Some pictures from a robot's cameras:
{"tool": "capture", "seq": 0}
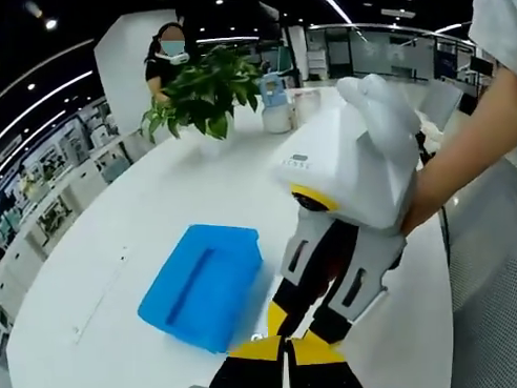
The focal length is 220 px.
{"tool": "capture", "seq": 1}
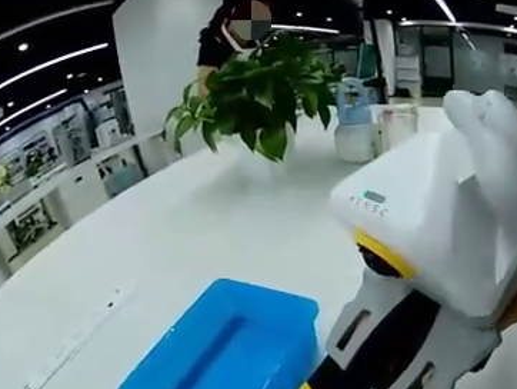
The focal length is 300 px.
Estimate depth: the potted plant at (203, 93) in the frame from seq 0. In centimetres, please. 53.0cm
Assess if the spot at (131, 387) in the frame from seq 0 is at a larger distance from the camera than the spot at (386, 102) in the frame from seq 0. yes
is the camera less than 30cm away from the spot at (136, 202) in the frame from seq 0 no
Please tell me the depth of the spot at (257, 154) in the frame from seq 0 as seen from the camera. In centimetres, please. 64.3cm
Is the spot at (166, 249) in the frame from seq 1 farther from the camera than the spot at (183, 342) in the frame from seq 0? yes
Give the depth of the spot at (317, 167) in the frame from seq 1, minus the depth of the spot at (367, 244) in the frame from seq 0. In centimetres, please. 60.8cm
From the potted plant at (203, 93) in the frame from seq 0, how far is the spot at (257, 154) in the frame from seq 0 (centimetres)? 23.5cm
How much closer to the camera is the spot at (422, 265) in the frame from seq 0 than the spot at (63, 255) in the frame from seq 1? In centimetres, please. 42.5cm
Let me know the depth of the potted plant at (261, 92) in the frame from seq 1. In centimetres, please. 54.5cm
